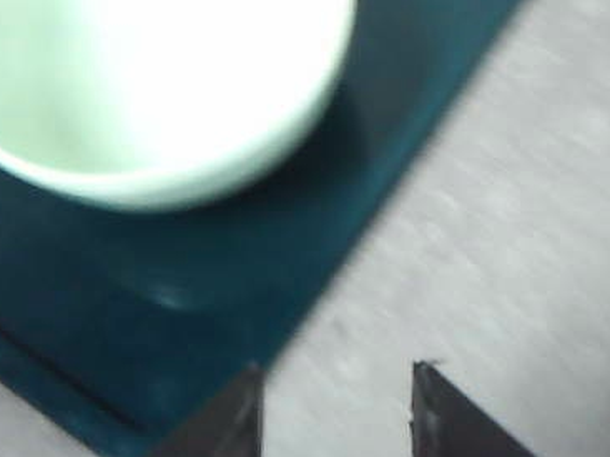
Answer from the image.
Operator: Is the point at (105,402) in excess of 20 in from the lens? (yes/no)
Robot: no
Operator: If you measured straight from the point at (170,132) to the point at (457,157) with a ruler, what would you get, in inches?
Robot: 4.3
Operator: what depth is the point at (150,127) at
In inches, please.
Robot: 11.3
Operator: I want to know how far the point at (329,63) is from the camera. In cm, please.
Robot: 22.8
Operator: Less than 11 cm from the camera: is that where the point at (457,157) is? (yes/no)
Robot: no
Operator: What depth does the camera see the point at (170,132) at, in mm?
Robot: 285
